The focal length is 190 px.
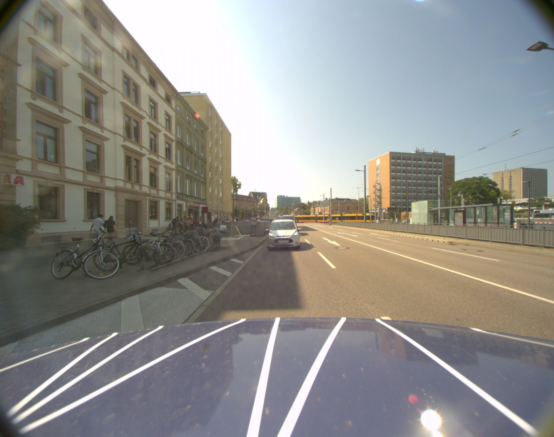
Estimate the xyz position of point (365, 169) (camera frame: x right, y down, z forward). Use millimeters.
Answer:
(12415, -7205, 27630)

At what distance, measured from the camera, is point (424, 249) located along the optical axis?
10.4 metres

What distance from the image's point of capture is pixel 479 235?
11085mm

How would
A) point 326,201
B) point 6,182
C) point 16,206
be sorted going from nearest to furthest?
point 6,182, point 16,206, point 326,201

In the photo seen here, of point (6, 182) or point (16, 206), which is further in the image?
point (16, 206)

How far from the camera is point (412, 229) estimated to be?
1707cm

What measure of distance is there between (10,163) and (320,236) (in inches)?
744

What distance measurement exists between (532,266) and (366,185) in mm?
22334

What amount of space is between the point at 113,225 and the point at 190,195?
15.9m

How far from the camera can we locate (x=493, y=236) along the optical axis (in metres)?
10.4

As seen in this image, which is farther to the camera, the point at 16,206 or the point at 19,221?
the point at 16,206

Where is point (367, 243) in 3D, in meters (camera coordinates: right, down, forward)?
(5.63, 1.47, 12.31)

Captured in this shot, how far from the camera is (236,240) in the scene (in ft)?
48.2

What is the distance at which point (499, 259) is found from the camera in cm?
783

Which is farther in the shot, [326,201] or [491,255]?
[326,201]

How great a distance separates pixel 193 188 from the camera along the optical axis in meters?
28.4

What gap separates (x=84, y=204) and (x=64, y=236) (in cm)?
235

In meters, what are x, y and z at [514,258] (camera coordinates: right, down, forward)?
(9.98, 1.59, 8.20)

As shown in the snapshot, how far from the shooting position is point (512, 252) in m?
9.02

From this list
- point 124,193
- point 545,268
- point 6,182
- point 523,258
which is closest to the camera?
point 545,268

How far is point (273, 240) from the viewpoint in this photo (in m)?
9.86

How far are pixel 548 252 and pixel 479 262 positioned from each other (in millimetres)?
3769

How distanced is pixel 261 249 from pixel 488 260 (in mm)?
9860
